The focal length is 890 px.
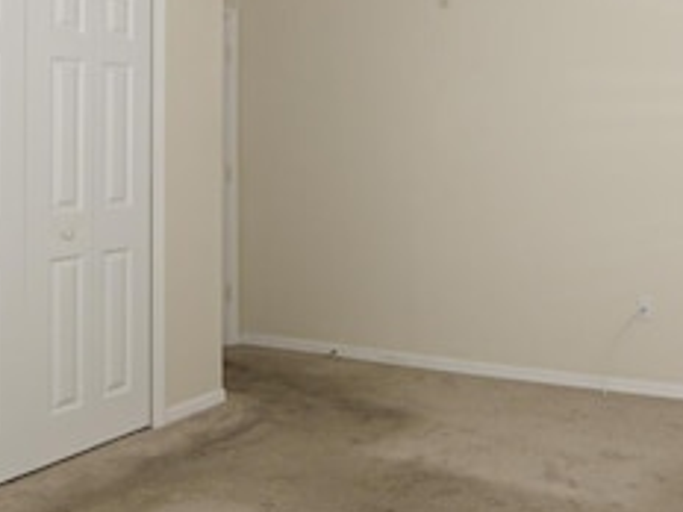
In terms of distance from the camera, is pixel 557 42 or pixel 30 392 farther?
pixel 557 42

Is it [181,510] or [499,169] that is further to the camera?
[499,169]

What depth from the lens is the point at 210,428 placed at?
4.35m

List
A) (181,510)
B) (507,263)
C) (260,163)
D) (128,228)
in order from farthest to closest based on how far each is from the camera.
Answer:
(260,163)
(507,263)
(128,228)
(181,510)

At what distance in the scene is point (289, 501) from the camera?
3.44 metres

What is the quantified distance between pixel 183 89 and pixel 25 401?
150 centimetres

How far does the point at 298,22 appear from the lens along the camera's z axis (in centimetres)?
549

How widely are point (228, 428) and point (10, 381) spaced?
0.99 metres

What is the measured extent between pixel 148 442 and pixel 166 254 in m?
0.82

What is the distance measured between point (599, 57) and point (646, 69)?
0.87 feet

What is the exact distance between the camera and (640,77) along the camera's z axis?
14.3 feet

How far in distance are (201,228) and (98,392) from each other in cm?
89

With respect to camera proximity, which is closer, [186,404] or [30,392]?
[30,392]

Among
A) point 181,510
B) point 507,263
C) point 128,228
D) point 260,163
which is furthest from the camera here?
point 260,163

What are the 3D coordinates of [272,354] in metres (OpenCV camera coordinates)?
(-0.38, 0.57, 5.70)

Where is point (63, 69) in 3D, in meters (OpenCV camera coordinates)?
(-1.10, -0.77, 3.79)

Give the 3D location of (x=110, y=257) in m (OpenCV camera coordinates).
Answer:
(-0.96, -0.02, 4.11)

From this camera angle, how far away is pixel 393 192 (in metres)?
5.28

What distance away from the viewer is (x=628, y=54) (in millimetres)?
4369

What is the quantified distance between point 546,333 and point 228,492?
79.5 inches

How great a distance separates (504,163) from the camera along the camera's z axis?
15.9 ft

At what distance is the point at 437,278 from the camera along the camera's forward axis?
5.17m

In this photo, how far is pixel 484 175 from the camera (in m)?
4.93
